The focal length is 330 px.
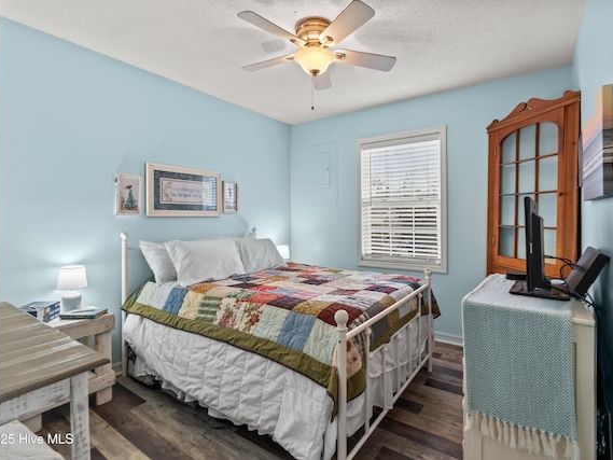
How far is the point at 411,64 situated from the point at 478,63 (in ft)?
1.83

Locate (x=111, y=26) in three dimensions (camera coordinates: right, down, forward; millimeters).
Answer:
(-1318, -1382, 2310)

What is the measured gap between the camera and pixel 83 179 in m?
2.62

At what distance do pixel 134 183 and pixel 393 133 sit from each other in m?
2.67

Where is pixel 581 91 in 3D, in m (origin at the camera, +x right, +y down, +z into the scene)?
(1.86, -0.94, 2.17)

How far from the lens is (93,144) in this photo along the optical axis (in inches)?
105

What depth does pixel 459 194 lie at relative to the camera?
330 cm

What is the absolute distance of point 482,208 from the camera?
3.16m

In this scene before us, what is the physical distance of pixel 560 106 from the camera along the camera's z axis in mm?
2283

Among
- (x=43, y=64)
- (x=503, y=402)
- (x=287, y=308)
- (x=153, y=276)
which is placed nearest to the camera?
(x=503, y=402)

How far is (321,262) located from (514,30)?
3.03 metres

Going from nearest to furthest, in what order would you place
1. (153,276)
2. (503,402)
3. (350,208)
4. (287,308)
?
1. (503,402)
2. (287,308)
3. (153,276)
4. (350,208)

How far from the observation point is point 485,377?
1361 millimetres

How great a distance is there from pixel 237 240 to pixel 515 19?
9.31 ft

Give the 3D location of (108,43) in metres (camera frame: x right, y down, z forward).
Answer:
(-1.47, -1.39, 2.53)

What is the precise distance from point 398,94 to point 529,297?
2.62 metres

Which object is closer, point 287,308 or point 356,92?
point 287,308

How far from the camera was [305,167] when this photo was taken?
4465mm

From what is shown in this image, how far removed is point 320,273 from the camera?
3081mm

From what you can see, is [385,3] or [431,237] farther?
[431,237]

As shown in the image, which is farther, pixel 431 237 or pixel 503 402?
pixel 431 237

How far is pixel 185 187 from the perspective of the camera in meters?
3.30

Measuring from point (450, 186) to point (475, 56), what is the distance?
1213mm
